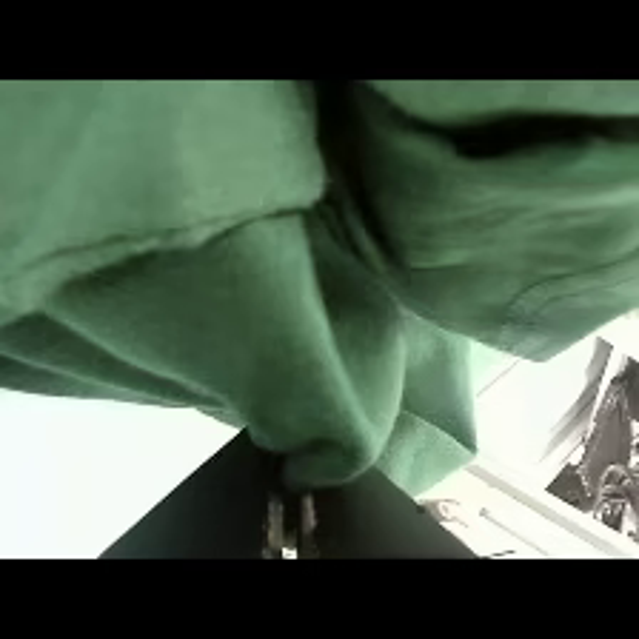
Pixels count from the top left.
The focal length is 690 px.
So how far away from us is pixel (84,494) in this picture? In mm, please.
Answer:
191 mm
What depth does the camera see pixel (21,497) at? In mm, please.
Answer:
175 mm
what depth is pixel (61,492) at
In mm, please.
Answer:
184 mm
